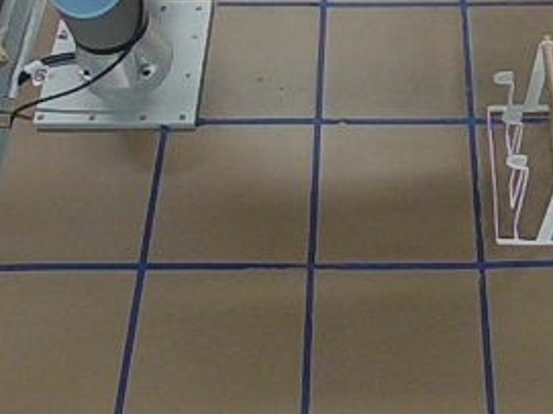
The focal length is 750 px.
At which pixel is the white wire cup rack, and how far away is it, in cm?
(551, 164), 93.7 cm
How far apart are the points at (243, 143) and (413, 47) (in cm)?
32.3
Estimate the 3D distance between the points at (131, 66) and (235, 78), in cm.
16.1
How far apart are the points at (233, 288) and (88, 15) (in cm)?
43.0
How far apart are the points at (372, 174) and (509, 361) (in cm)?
33.7
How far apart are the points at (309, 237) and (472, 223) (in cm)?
23.7
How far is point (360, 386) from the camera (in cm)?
98.3
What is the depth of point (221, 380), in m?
0.99
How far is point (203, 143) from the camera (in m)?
1.17
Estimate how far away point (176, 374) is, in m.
0.99
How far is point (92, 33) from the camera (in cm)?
107.9
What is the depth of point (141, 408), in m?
0.97
